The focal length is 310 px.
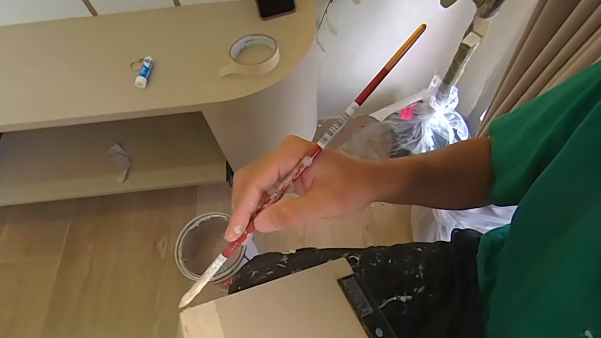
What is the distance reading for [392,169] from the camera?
0.968ft

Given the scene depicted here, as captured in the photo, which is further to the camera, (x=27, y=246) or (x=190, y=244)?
(x=27, y=246)

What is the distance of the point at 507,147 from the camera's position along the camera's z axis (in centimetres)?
35.3

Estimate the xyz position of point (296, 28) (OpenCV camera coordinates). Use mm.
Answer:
(-9, -291, 651)

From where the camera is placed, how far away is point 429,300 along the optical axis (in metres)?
0.48

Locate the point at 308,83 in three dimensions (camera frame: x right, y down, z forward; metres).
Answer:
(0.019, -0.201, 0.737)

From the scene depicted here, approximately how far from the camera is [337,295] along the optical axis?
0.30 meters

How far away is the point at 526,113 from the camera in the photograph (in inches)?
13.24

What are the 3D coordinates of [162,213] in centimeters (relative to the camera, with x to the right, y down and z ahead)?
(-41.5, 13.3, 94.4)

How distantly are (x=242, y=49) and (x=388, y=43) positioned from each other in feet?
1.47

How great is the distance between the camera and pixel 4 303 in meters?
0.87

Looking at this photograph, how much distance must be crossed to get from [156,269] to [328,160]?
0.81m

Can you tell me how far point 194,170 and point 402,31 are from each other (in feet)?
2.10

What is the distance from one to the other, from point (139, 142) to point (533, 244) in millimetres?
868

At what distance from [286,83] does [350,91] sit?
0.41 m

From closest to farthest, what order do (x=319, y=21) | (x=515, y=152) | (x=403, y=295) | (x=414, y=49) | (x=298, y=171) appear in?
1. (x=298, y=171)
2. (x=515, y=152)
3. (x=403, y=295)
4. (x=319, y=21)
5. (x=414, y=49)

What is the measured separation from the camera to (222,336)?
252 millimetres

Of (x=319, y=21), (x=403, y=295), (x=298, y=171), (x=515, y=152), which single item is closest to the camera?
(x=298, y=171)

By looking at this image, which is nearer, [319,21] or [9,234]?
[319,21]

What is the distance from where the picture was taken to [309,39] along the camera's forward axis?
2.233ft

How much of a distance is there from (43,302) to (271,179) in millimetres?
1002

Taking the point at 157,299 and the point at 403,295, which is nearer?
the point at 403,295

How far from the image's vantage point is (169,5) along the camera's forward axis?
65.9 centimetres
